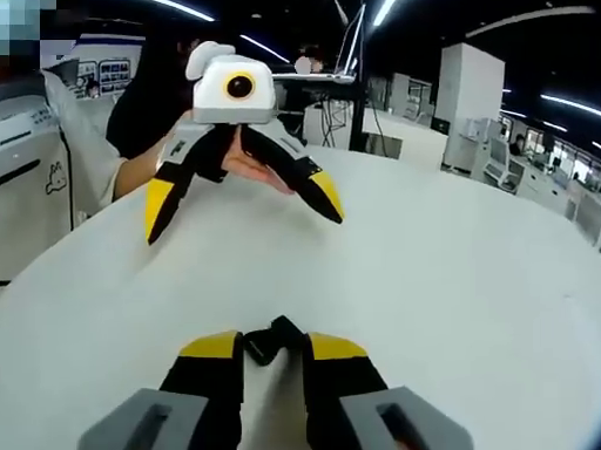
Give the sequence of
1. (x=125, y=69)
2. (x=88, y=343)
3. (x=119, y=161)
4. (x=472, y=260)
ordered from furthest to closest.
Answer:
(x=125, y=69) → (x=119, y=161) → (x=472, y=260) → (x=88, y=343)

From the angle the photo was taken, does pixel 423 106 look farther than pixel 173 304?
Yes

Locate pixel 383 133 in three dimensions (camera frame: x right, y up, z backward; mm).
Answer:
(679, 737, -1826)

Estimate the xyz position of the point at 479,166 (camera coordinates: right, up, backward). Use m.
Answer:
(2.643, 0.842, -2.860)

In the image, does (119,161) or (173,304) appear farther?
(119,161)

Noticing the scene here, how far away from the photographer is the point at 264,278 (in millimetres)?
169

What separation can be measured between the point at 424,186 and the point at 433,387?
36.0cm

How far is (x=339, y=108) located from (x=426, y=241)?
5.691 ft

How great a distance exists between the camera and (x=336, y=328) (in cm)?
13.7

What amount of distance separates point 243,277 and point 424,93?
5.756 metres

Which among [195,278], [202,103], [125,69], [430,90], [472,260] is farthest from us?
[430,90]

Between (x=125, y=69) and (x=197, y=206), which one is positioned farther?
(x=125, y=69)

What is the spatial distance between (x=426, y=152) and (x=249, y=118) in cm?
199.5

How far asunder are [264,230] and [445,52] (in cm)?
576.0

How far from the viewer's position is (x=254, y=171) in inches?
9.94

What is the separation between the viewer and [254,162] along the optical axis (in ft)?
0.832

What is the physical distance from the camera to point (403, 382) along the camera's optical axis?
10.5cm

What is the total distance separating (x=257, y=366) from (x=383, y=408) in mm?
78

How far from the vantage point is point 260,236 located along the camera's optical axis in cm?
21.5

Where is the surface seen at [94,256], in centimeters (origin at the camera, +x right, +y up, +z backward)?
(-17.6, -2.7, -15.8)

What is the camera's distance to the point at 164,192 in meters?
0.163

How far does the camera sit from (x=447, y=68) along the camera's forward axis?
11.611 feet

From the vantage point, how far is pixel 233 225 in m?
0.225
